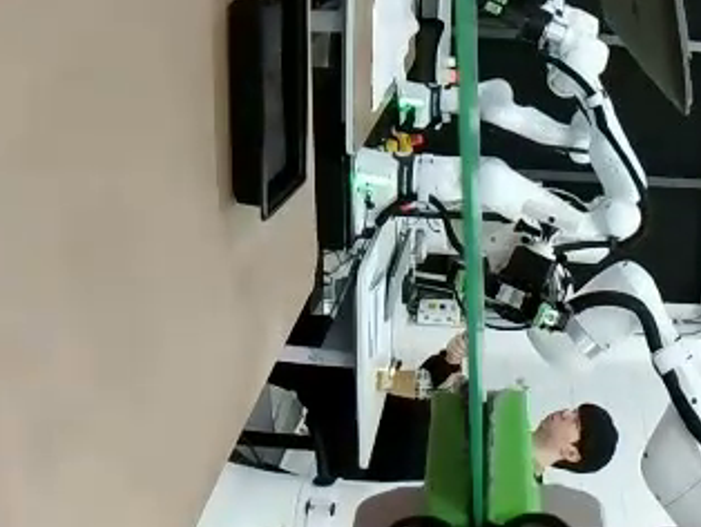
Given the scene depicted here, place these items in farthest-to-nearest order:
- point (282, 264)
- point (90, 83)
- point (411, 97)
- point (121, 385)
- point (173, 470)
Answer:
point (411, 97), point (282, 264), point (173, 470), point (121, 385), point (90, 83)

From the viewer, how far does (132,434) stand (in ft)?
1.590

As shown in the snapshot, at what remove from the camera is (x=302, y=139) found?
0.753 meters

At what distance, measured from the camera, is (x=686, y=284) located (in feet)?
16.193

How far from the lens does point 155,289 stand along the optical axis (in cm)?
51.6

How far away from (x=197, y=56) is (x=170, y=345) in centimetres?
20.0

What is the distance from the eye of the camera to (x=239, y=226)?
0.682 m

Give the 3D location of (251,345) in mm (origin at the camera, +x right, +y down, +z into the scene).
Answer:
(-91, 74, 732)

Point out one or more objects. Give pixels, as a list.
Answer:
- PCB (467,137)

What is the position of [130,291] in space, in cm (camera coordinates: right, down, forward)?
(-13.3, 1.8, 47.8)

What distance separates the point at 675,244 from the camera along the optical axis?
190.51 inches

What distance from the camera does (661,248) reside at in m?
4.877

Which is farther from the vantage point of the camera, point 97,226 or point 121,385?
point 121,385

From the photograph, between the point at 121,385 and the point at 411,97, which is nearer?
the point at 121,385

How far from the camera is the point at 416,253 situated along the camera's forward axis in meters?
2.941

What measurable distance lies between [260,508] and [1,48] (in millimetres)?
688

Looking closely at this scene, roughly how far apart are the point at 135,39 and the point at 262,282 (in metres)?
0.341

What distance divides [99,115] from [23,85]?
80 millimetres
